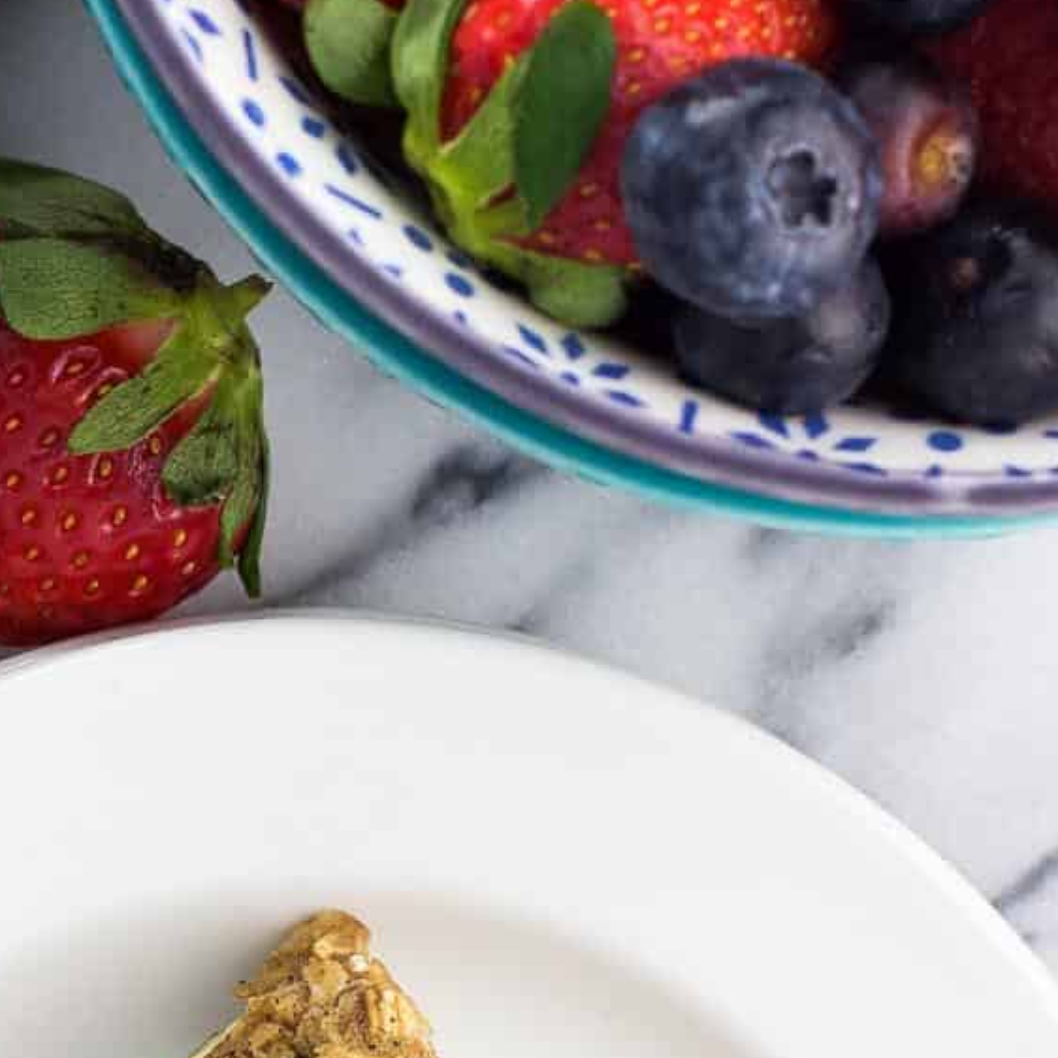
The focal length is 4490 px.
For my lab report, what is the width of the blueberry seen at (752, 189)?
The blueberry seen at (752, 189) is roughly 1.8cm across.

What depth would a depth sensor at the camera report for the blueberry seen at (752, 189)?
The estimated depth of the blueberry seen at (752, 189) from the camera is 31.2cm.

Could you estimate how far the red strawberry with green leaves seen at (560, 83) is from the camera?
Relative to the camera, the red strawberry with green leaves seen at (560, 83) sits at a depth of 32.0cm.

